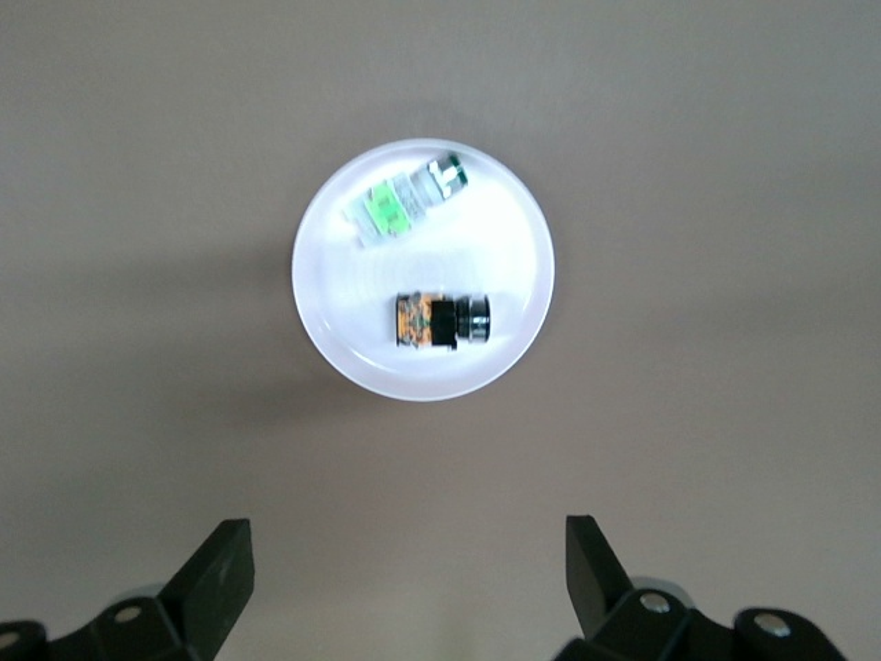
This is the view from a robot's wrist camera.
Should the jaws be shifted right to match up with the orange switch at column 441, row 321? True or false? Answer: True.
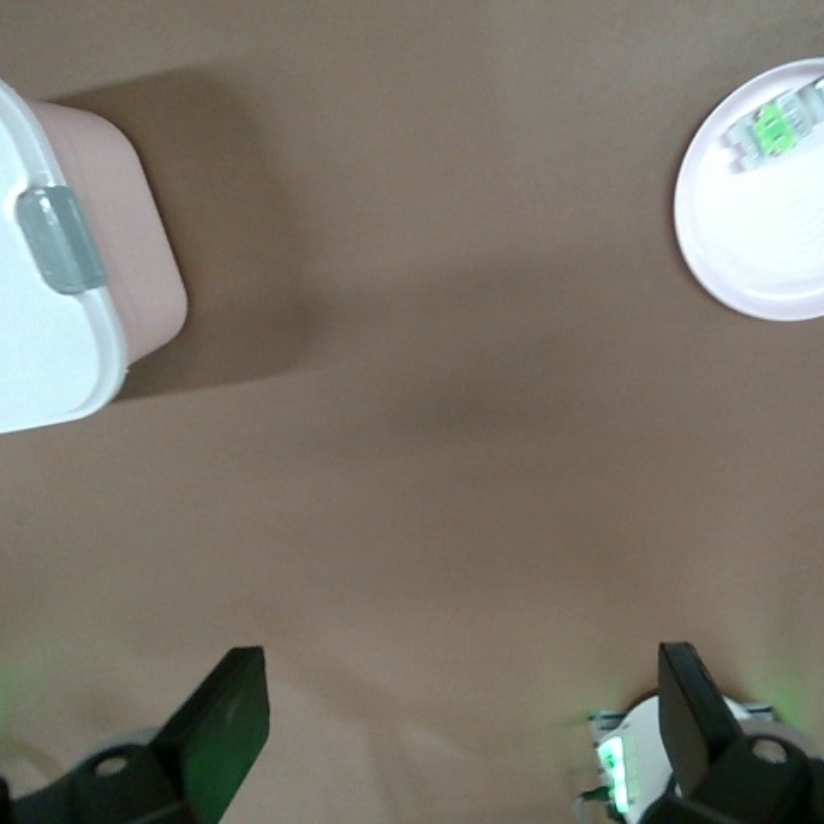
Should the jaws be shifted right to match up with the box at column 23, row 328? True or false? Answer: False.
